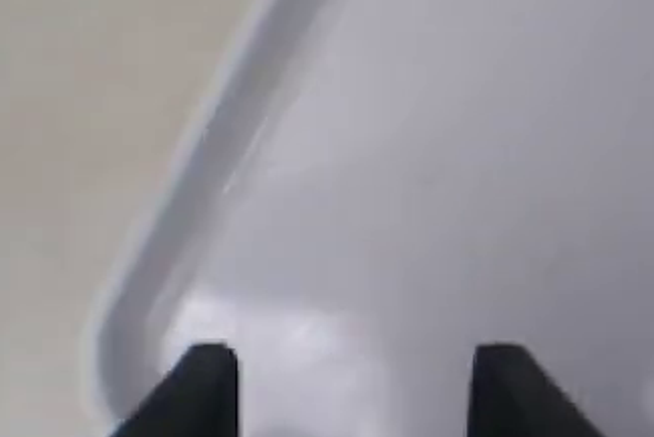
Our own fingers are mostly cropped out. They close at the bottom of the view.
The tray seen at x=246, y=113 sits 14.9 cm from the gripper's fingertips.
